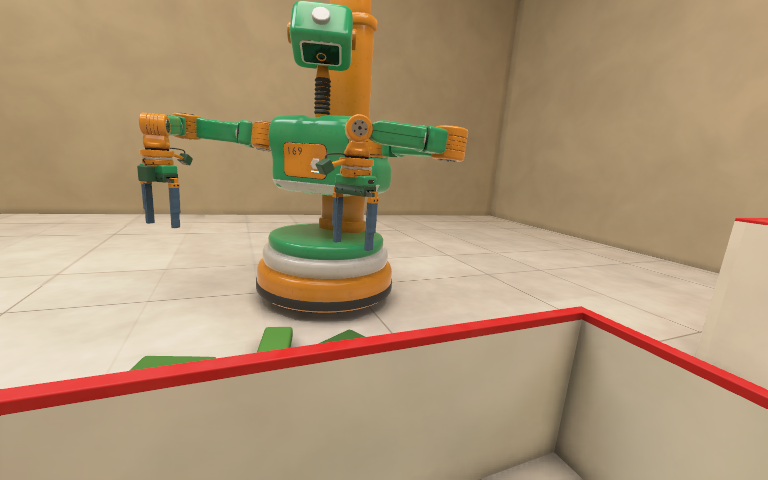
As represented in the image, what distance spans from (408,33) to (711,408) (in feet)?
9.260

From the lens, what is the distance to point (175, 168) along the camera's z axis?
32.81 inches

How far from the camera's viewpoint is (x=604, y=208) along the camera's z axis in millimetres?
2264

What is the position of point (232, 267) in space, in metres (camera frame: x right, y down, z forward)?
(-0.575, 0.104, 1.318)

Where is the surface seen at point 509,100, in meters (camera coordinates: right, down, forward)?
(1.090, -1.211, 3.015)

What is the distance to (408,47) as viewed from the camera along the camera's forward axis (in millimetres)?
2615

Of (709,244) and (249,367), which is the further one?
(709,244)

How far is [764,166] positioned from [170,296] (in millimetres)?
2473

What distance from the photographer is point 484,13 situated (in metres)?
2.790

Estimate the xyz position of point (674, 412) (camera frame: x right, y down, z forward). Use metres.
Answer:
(0.319, 0.189, 0.381)

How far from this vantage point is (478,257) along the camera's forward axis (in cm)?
171.9

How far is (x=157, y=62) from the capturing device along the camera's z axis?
2055 mm

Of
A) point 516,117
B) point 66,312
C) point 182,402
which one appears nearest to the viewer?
point 182,402

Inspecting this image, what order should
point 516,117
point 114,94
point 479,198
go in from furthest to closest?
point 479,198, point 516,117, point 114,94

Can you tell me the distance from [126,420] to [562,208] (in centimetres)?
276.1

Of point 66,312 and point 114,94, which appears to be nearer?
point 66,312

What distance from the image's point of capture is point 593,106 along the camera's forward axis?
7.596 ft

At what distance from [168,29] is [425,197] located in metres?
2.062

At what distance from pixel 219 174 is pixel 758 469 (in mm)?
2549

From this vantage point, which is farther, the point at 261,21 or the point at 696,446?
the point at 261,21

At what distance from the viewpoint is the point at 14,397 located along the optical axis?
25.0 cm

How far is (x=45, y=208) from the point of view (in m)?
2.010

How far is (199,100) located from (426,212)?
6.066ft
